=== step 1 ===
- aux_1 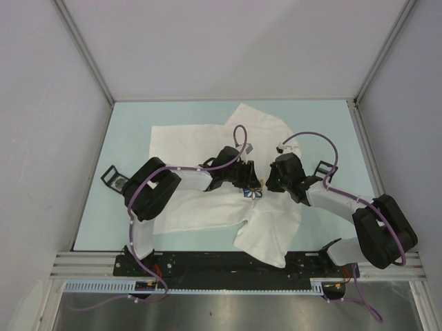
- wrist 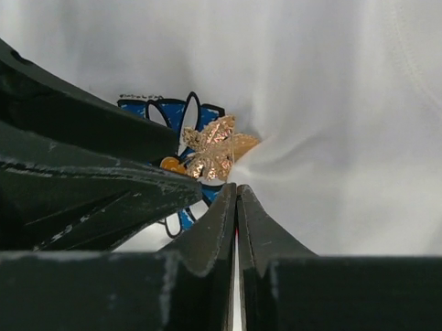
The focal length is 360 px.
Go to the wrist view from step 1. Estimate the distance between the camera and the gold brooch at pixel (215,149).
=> 17.4cm
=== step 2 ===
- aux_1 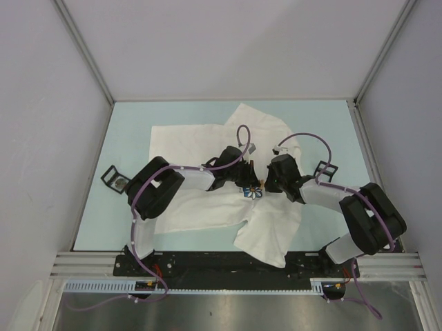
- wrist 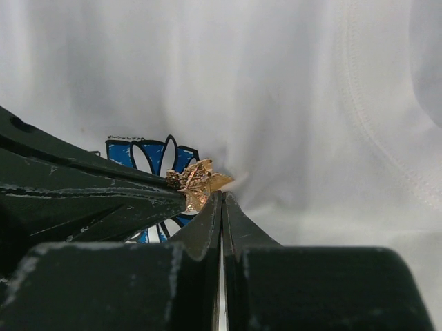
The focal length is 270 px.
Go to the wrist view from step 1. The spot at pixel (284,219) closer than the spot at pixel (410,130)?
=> no
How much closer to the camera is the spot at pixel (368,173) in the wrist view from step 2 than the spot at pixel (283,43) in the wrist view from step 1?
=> 3.2cm
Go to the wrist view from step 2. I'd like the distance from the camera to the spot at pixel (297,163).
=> 14.2cm
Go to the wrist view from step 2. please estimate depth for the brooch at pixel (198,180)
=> 14.6cm
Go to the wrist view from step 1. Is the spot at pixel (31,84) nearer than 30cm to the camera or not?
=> yes
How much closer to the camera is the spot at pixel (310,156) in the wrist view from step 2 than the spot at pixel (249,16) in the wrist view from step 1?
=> 2.7cm
